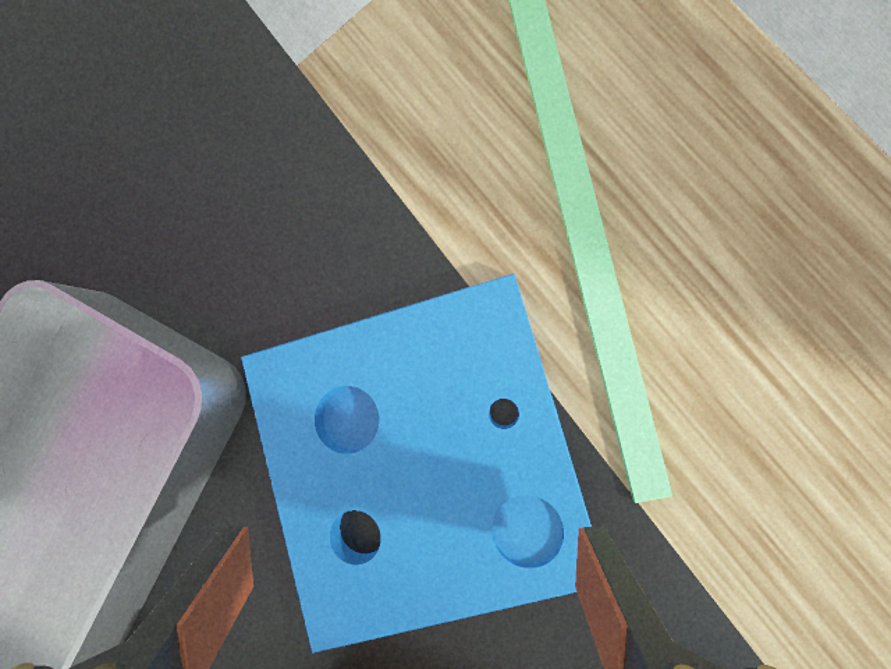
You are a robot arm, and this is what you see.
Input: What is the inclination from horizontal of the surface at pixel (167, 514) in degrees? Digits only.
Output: 90
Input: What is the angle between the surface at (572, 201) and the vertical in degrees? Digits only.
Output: 90
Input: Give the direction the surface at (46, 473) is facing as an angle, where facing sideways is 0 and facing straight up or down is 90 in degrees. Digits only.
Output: 90
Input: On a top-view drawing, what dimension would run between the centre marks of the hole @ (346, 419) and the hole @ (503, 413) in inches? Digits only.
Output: 2.1
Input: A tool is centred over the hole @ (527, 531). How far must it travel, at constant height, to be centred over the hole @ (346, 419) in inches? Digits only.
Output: 2.8
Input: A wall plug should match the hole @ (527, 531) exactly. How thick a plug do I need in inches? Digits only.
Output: 0.9
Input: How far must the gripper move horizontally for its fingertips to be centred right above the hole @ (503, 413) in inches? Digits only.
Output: 1.8
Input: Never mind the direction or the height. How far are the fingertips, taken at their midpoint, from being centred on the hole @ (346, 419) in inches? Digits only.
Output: 1.8
